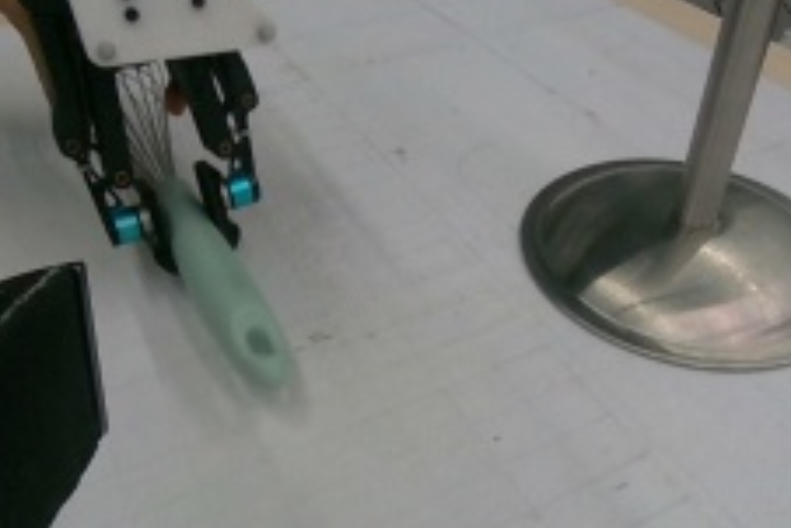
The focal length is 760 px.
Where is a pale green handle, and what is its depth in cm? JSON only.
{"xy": [225, 295], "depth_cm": 29.2}
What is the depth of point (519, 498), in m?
0.25
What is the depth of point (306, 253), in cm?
35.1
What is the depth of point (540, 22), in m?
0.55
